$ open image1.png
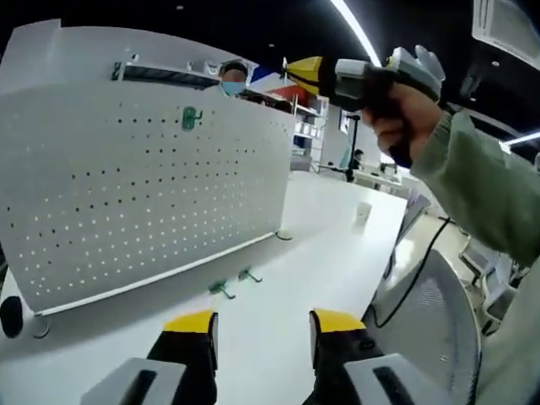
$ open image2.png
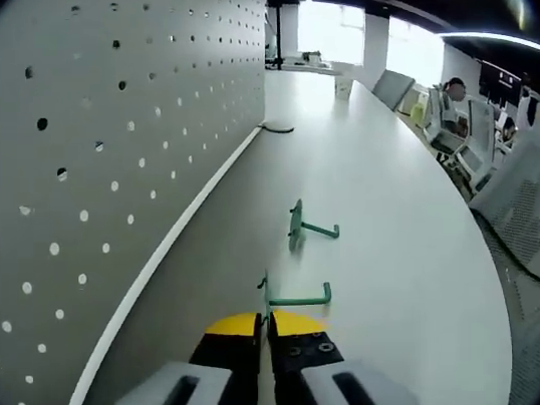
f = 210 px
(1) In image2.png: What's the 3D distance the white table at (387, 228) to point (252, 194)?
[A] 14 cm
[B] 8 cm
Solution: A
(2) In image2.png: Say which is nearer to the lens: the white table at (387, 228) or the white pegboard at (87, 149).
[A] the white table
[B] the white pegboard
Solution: B
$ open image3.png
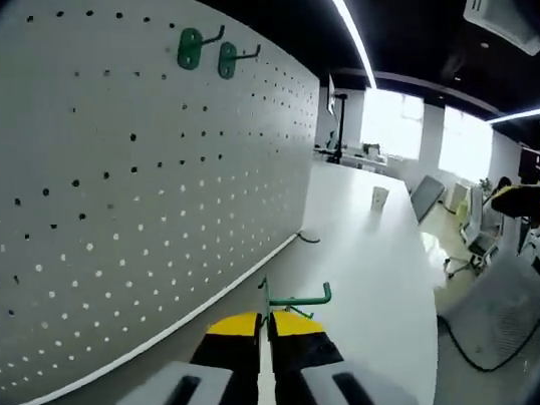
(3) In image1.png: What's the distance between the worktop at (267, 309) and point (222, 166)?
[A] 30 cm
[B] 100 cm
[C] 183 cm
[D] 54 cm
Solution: A
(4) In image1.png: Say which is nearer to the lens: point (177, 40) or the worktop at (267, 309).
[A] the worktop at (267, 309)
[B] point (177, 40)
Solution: A
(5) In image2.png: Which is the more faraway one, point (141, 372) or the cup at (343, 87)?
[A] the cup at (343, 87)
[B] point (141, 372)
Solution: A
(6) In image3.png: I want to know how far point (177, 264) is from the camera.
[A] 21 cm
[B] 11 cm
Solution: A
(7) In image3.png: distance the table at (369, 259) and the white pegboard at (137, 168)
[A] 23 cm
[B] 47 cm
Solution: B
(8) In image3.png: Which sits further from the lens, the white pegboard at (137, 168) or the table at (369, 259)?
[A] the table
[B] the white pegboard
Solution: A
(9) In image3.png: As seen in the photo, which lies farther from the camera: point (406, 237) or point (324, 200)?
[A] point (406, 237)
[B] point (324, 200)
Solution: B
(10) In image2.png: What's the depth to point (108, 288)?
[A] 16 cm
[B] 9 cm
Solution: B
